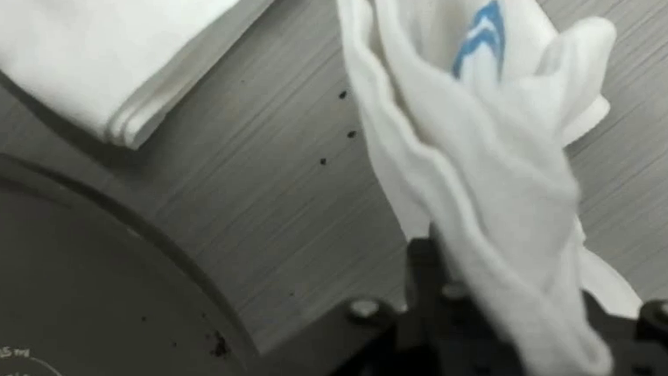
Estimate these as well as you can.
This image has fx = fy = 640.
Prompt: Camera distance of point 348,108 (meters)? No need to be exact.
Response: ~0.27 meters

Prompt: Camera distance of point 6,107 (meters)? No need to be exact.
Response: ~0.29 meters

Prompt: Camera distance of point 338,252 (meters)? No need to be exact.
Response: ~0.30 meters

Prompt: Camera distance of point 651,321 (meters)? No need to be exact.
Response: ~0.12 meters

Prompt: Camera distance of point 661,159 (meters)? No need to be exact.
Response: ~0.26 meters

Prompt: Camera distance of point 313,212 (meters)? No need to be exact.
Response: ~0.29 meters

